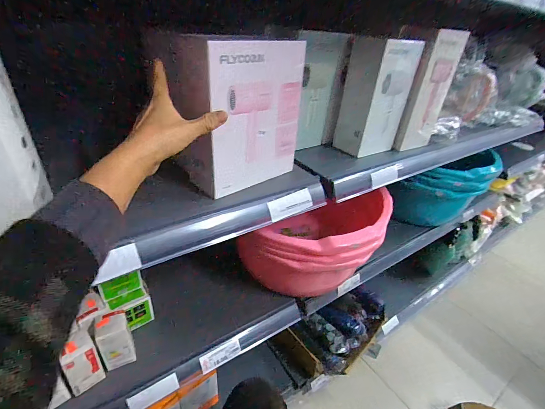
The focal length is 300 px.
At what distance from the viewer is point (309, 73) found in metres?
0.585

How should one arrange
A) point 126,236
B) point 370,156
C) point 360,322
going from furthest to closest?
point 360,322 → point 370,156 → point 126,236

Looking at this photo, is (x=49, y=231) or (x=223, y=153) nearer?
(x=49, y=231)

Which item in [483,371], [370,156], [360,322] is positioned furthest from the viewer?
[483,371]

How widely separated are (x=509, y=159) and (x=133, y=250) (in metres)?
1.844

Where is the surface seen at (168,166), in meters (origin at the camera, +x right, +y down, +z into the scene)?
(-0.153, -0.056, 0.439)

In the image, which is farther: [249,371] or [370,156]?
[249,371]

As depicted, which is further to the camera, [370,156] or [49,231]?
[370,156]

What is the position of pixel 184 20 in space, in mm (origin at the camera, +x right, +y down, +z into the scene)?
(-153, -319, 517)

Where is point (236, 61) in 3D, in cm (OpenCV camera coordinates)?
(-4.8, -19.1, 39.8)

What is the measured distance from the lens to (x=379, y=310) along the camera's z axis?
39.32 inches

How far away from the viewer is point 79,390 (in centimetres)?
53.2

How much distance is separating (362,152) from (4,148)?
23.50 inches

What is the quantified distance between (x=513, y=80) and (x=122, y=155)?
139.3 cm

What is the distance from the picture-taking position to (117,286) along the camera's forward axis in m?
0.621

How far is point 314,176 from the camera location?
22.83 inches

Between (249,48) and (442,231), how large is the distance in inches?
41.98

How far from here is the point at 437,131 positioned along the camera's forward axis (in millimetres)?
790

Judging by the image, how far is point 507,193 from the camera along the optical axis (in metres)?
1.592

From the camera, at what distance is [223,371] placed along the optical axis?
0.967 m

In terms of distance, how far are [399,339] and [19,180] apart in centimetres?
120.8

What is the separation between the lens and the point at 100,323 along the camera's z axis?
549mm

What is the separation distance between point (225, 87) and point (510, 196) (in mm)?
1793
